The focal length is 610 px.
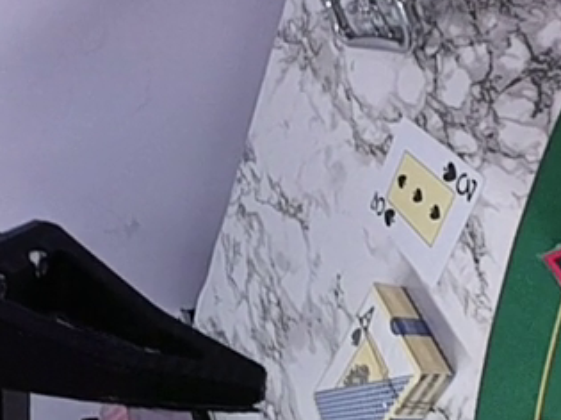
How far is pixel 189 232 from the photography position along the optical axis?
67.7cm

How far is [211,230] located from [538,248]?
48.3 centimetres

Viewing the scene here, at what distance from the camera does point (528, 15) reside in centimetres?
26.3

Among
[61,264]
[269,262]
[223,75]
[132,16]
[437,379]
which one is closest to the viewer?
[61,264]

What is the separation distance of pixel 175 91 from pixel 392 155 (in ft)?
1.024

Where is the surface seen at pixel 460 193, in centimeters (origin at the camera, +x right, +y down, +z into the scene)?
(8.9, -0.9, 29.5)

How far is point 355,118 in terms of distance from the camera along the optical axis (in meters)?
0.405

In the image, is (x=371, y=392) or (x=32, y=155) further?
(x=32, y=155)

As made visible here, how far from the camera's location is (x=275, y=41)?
0.565 meters

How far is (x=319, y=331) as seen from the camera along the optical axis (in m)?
0.404

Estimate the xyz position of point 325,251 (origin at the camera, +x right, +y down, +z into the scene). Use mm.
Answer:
(30, 28, 416)

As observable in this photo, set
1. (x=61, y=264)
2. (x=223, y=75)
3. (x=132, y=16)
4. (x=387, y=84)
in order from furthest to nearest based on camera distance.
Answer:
(x=223, y=75)
(x=132, y=16)
(x=387, y=84)
(x=61, y=264)

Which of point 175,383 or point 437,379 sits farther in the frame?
point 437,379

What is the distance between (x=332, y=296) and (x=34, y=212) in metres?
0.365

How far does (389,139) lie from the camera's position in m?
0.361

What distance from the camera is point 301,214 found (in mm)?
459

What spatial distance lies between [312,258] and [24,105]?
0.330 meters

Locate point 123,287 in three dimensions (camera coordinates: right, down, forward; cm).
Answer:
(-4.0, 1.9, 15.2)

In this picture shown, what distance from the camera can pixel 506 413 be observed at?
0.770ft

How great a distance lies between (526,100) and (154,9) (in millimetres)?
405

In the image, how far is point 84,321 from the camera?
0.495 ft

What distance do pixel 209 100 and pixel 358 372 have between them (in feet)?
1.247

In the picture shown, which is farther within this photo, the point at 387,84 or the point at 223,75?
the point at 223,75
